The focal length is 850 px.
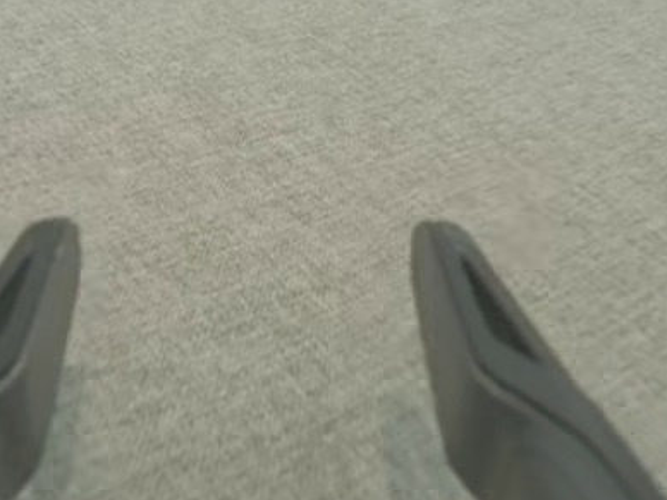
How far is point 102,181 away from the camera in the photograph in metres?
0.15

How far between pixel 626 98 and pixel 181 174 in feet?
0.38

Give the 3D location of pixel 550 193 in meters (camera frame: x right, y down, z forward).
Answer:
(0.042, -0.012, 0.171)

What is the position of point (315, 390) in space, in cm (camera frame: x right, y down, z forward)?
(-0.3, 2.0, 12.1)

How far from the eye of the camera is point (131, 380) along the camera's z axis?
11.6 cm

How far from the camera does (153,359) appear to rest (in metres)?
0.12

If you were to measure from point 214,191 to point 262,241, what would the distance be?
16 mm

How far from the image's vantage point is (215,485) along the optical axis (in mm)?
106

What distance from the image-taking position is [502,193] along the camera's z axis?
16.8cm

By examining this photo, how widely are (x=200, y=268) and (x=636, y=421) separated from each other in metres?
0.07

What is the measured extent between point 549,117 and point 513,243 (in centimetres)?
5.1

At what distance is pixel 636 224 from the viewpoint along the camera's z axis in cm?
17.0

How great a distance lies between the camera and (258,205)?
0.15m

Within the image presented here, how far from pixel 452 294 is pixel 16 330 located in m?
0.05

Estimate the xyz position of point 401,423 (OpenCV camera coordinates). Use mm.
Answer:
(9, 24, 120)

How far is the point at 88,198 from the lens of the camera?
5.67 inches

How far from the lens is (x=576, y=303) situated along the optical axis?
14.7cm

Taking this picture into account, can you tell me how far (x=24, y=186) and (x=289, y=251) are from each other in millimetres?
48
